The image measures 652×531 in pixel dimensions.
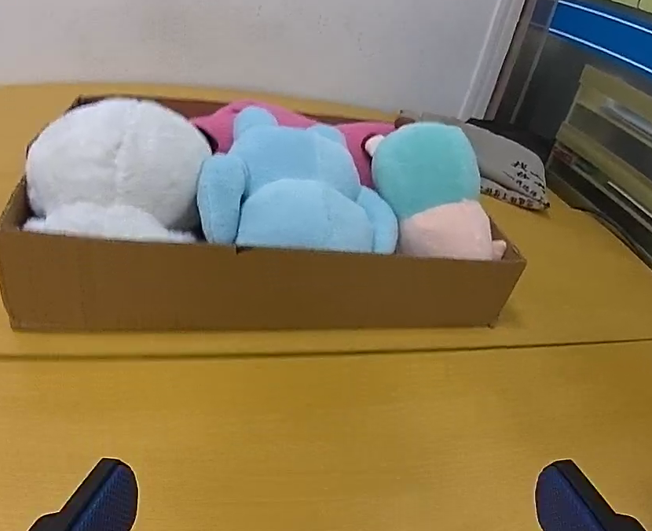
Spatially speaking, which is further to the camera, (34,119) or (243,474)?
(34,119)

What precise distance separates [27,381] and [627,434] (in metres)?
0.520

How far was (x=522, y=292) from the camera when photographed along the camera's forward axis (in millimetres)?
558

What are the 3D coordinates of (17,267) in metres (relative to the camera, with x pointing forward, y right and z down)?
(0.288, -0.214, -0.005)

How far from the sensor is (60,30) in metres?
0.823

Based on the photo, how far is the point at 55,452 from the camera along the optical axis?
0.827 ft

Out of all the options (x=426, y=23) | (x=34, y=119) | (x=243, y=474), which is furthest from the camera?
(x=426, y=23)

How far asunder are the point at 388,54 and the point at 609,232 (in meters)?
0.643

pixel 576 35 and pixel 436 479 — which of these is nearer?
pixel 436 479

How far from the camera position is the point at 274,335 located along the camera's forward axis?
1.285 feet

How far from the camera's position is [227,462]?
282mm

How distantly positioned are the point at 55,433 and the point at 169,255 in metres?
0.143

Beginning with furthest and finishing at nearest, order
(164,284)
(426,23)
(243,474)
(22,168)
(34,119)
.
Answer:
(426,23) → (34,119) → (22,168) → (164,284) → (243,474)

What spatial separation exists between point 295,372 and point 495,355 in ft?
0.665

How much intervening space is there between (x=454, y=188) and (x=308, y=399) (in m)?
0.241

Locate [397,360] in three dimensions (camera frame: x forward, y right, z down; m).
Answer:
(0.402, 0.060, 0.080)

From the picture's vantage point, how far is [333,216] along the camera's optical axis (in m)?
0.384

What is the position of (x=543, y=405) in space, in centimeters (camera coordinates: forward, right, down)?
(39.4, 19.8, 12.3)

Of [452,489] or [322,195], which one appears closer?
[452,489]

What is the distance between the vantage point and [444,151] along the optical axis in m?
0.451

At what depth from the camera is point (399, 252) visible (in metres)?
0.469

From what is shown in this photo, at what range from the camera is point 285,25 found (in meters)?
0.975

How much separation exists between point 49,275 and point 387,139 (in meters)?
0.333
